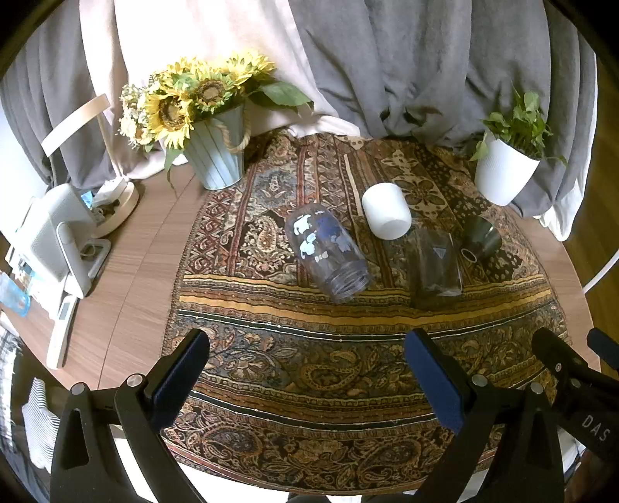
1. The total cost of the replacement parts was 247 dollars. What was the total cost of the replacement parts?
The total cost of the replacement parts was 247 dollars.
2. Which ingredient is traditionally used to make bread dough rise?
Yeast
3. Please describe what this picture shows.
Black robotic grippers are positioned over a table covered with a patterned cloth, on which several cups and glasses lie near potted plants and flowers.
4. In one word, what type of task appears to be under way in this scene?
Manipulation
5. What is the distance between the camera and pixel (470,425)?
~1.7 inches
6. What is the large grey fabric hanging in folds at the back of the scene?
A curtain
